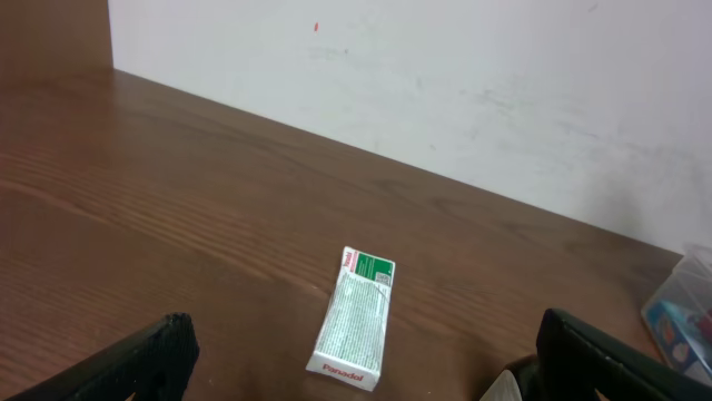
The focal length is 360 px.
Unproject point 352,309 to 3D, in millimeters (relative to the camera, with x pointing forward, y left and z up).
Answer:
(280, 6, -83)

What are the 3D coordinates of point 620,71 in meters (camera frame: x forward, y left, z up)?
(0.490, -0.358, 0.178)

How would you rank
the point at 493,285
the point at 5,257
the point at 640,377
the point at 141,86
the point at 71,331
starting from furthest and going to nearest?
the point at 141,86 > the point at 493,285 > the point at 5,257 > the point at 71,331 > the point at 640,377

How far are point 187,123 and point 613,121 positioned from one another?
62.9cm

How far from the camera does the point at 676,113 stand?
49.9 centimetres

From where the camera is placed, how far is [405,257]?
40.5cm

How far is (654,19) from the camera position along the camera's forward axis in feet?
1.505

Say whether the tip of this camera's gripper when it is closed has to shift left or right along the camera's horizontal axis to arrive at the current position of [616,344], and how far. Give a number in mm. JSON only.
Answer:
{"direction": "right", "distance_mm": 52}

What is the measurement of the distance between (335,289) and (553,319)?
0.731ft

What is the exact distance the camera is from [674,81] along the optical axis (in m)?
0.483

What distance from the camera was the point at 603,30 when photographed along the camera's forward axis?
1.556 ft

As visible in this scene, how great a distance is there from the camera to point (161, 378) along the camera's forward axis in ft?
0.268

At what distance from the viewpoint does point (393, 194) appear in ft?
1.706

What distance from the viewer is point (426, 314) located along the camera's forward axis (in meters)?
0.342

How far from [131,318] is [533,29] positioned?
0.563 metres

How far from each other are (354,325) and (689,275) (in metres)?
0.371

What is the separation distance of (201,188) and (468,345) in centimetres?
32.7

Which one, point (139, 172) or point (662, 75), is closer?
point (139, 172)

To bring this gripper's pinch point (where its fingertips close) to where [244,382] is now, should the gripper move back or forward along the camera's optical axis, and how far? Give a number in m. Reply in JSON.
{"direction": "forward", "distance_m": 0.149}

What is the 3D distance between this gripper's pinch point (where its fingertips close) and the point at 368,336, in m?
0.181

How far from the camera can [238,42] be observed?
582 mm

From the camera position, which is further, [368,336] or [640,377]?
[368,336]

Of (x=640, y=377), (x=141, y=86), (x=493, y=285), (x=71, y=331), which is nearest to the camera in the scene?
(x=640, y=377)

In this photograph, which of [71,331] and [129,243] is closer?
[71,331]

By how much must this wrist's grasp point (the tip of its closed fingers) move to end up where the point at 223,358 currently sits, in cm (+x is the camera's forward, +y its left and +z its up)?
(15.9, 9.6, -7.7)

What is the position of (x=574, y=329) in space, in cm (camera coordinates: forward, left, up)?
(8.0, -4.8, -2.8)

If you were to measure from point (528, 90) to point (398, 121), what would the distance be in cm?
19.6
